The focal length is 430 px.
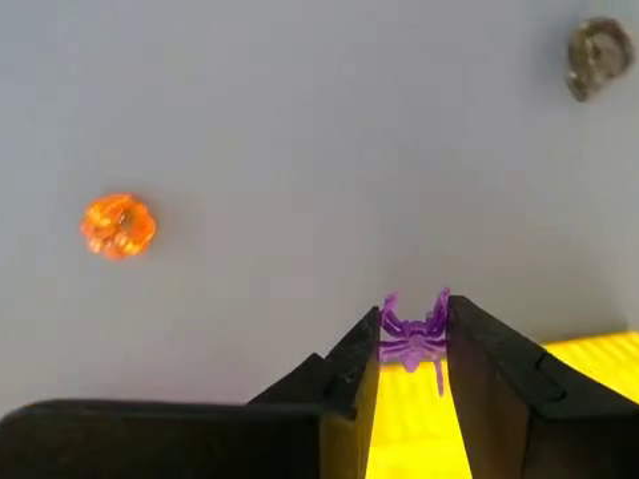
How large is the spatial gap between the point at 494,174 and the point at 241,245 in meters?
0.102

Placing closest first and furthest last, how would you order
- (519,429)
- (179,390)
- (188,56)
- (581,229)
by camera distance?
1. (519,429)
2. (188,56)
3. (581,229)
4. (179,390)

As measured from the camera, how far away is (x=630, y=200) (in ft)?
0.534

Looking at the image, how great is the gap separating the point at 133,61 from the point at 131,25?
0.036 ft

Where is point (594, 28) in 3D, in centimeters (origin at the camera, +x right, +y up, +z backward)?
(9.0, 6.9, -13.3)

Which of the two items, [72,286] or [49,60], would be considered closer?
[49,60]

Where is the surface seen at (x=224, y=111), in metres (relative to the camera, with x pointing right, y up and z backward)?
(-0.033, 0.045, -0.154)

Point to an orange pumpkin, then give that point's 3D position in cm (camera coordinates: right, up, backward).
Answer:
(116, 222), at (-7.3, 0.6, -16.3)

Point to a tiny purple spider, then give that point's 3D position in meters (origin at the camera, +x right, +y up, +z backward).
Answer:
(410,334), at (0.022, -0.023, -0.103)

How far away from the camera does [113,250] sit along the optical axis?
166 mm

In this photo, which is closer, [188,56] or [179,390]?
[188,56]

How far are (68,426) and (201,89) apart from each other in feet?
0.438

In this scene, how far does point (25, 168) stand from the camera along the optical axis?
6.44 inches

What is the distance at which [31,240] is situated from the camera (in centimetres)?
17.5

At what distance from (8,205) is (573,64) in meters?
0.208

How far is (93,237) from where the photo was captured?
0.164 metres

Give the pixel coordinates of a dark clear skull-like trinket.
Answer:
(598, 53)

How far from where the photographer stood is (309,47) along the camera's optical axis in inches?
5.73

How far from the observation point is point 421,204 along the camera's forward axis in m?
0.165

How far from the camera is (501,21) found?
14.0cm
